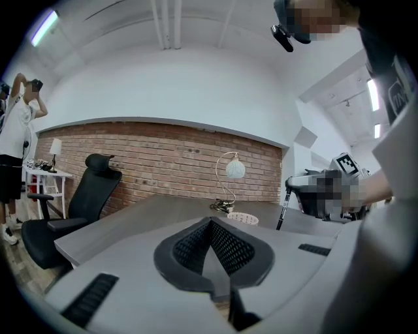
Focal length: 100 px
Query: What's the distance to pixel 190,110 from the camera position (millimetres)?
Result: 838
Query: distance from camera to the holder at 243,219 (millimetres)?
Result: 272
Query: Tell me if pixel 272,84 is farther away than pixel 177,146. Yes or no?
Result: yes
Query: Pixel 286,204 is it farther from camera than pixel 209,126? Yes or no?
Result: no
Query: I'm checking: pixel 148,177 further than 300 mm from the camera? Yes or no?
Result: yes
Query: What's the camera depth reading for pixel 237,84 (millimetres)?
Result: 974
